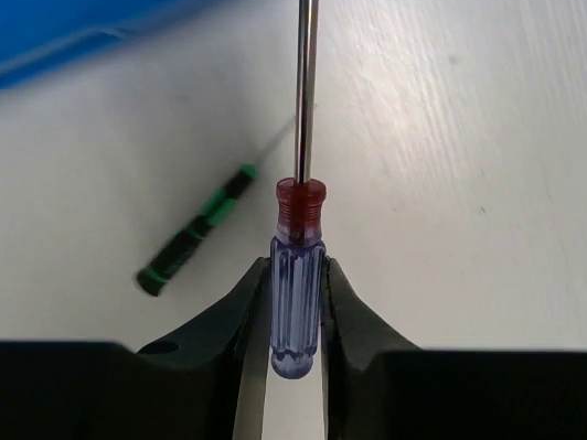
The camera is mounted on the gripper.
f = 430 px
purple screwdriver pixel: (298, 235)
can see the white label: false
